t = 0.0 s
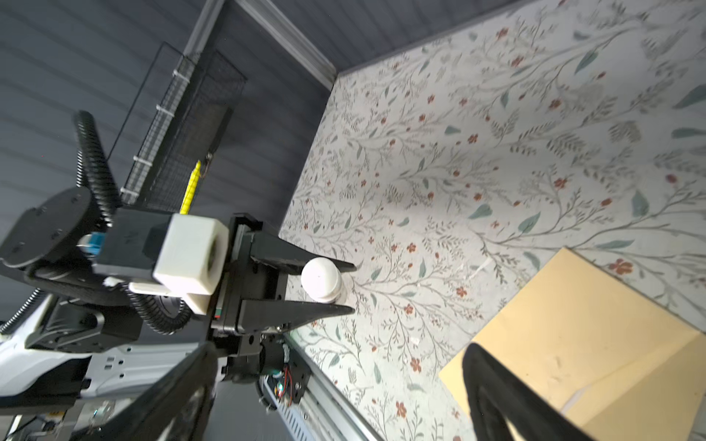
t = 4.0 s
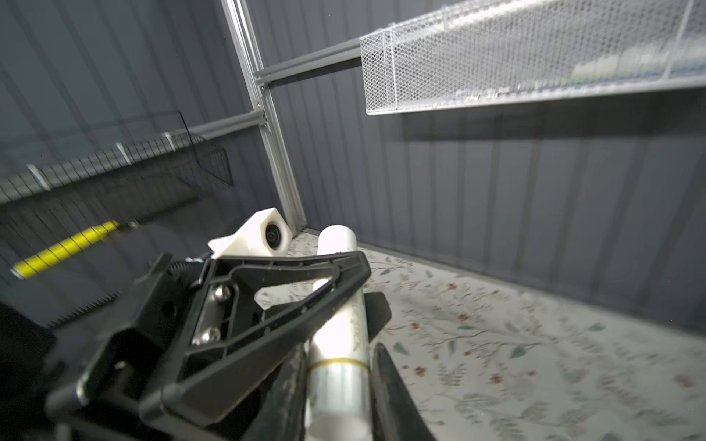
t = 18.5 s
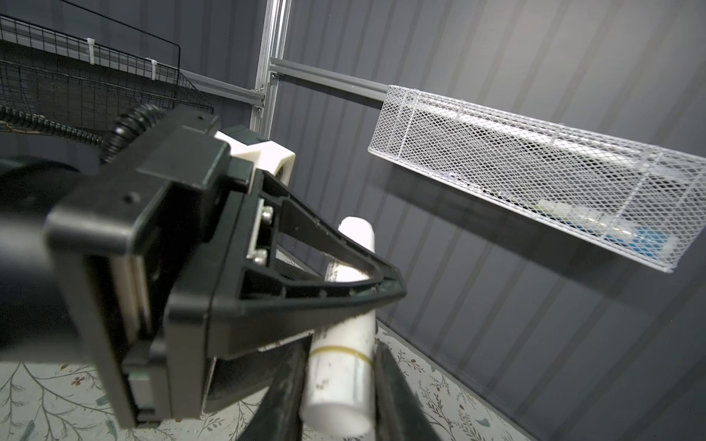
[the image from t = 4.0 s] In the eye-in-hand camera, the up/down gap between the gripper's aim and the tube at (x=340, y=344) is 0.005 m up.
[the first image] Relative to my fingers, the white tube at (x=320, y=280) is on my left.
